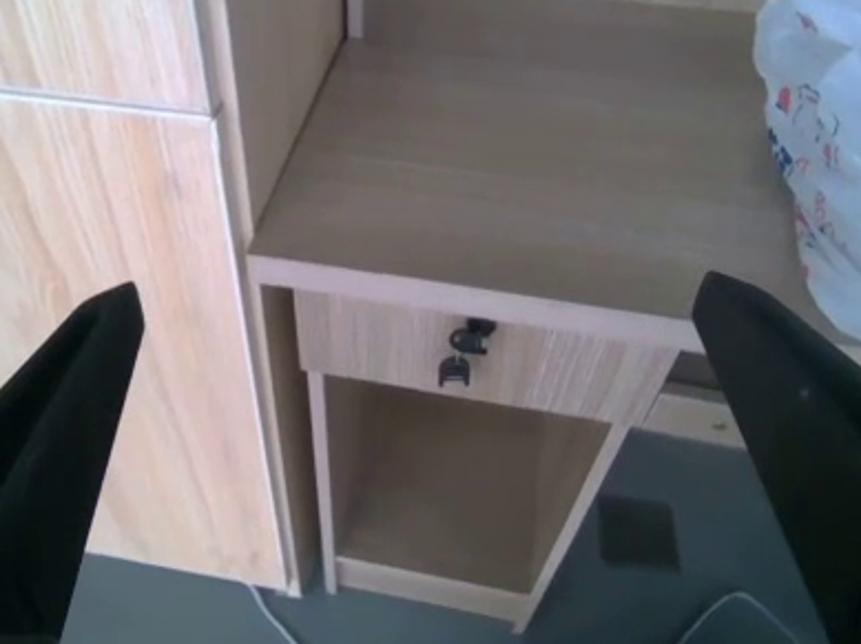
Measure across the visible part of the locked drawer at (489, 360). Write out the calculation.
Physical size ≈ 28.8 cm
Edge pixels: (296, 329), (659, 388)
Size in the image = √((659 - 296)² + (388 - 329)²) = 368 px
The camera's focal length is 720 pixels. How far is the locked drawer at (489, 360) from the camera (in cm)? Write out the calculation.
Depth = focal length × physical size / size in the image = 720 × 28.8 / 368 = 56.3 cm
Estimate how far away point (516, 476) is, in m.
1.05
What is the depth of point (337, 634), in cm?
102.8
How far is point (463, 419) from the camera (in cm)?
110.2
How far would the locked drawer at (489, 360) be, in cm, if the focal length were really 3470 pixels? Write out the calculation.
Depth = focal length × physical size / size in the image = 3470 × 28.8 / 368 = 271.6 cm
